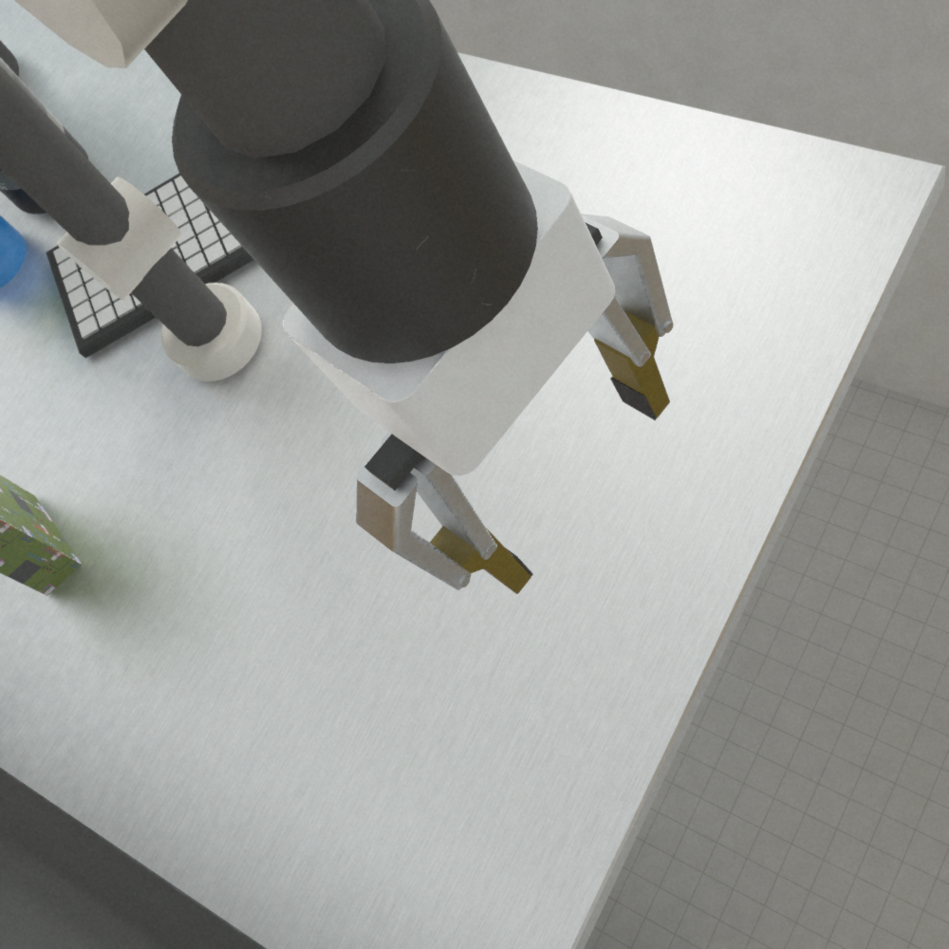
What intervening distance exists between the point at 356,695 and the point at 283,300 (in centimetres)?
36.2

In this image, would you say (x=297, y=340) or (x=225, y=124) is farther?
(x=297, y=340)

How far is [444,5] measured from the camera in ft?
4.793

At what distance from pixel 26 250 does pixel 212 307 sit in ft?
0.954

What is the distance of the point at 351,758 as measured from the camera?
84.0 centimetres

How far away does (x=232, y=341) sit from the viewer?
977 millimetres

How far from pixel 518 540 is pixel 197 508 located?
0.277 m

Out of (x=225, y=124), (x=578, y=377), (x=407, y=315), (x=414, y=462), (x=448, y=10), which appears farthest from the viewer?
(x=448, y=10)

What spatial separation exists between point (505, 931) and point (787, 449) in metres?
0.382

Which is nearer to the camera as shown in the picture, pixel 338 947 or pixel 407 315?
pixel 407 315

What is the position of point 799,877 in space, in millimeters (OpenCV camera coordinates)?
(434, 538, 1567)

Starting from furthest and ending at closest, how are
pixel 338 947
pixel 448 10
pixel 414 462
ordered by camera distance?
1. pixel 448 10
2. pixel 338 947
3. pixel 414 462

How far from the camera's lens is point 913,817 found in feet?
5.103

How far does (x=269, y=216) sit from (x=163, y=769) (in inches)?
27.45

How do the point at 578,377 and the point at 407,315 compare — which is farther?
the point at 578,377

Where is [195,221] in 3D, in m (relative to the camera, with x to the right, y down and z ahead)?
(-0.254, -0.229, 1.064)

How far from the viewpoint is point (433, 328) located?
1.019 ft

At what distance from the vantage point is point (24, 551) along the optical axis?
919 millimetres

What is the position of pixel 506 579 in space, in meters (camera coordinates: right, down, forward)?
(0.012, 0.040, 0.450)

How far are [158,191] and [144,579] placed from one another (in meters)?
0.378

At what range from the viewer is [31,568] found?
3.076 ft

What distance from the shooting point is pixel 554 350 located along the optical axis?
0.360m

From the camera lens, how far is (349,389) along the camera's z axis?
356 millimetres
